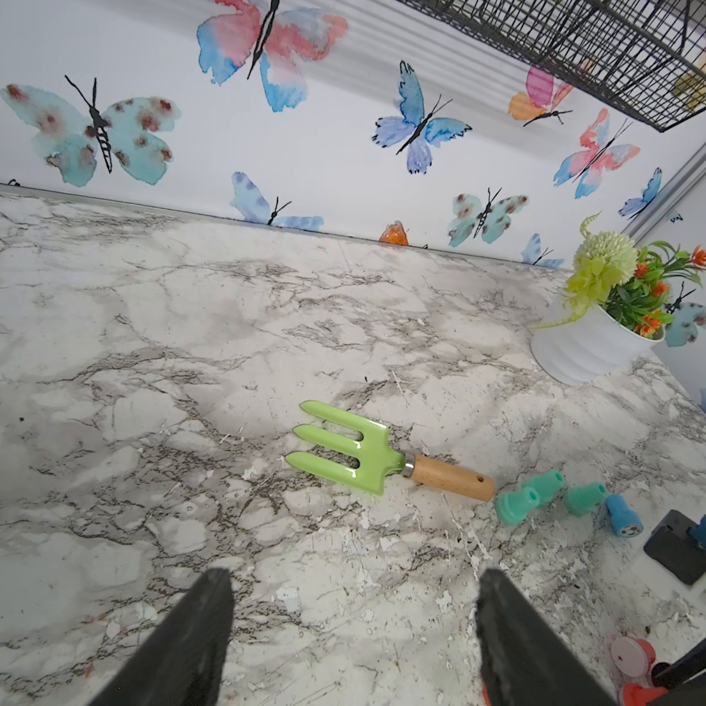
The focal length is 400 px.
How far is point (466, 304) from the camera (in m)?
0.58
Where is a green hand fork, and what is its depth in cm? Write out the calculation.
Pixel: (381, 461)
Opposite edges: (294, 430), (492, 496)
Apparent span = √((492 − 294)² + (496 − 430)²) = 209 px
Real span ≈ 18.8 cm
Distance from the camera = focal length × real span ÷ apparent span = 400 × 18.8 ÷ 209 = 36.0 cm
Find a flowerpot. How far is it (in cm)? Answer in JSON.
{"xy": [586, 347], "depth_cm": 50.0}
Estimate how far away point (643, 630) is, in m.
0.37
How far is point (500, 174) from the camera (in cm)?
61.3
